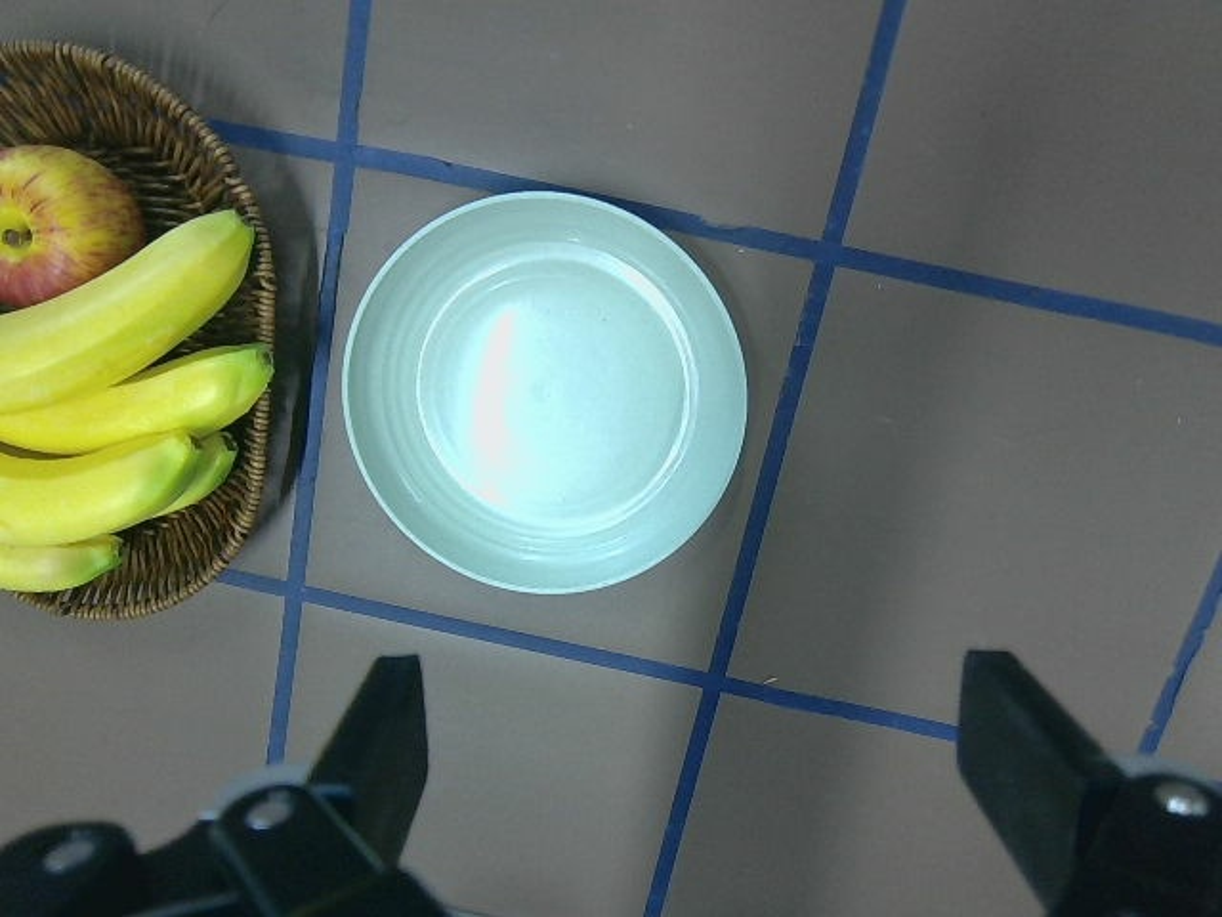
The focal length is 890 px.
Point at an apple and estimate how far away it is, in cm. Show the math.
Location: (56, 222)
Endpoints: (72, 149), (72, 289)
Size in pixels = 289 - 149 = 140 px
Real size ~ 6.2 cm
Depth = focal length * real size / size in pixels = 890 * 6.2 / 140 = 39.4 cm
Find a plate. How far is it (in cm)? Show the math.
Location: (545, 390)
Endpoints: (342, 393), (747, 393)
Size in pixels = 747 - 342 = 405 px
Real size ~ 19.7 cm
Depth = focal length * real size / size in pixels = 890 * 19.7 / 405 = 43.3 cm
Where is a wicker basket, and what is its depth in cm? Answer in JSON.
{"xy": [163, 572], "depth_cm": 46.5}
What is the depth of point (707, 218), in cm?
42.8
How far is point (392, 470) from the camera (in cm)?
45.0
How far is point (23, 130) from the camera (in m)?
0.425
